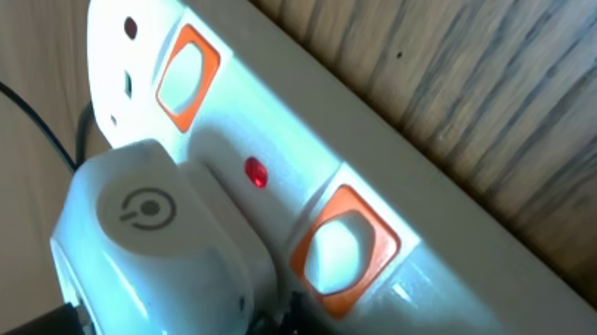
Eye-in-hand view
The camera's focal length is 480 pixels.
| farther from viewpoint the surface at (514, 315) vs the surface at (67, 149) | the surface at (67, 149) |
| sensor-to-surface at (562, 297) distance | 7.6 centimetres |
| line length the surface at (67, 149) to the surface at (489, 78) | 28.9 centimetres |
